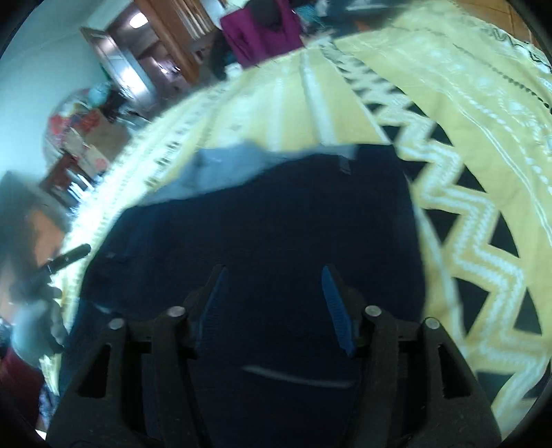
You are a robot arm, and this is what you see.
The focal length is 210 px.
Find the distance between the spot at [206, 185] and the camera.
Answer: 31.6 centimeters
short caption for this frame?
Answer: Dark garment on a patterned sheet
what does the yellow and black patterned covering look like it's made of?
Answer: It looks like printed fabric.
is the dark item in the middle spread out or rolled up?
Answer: It's spread out mostly flat.
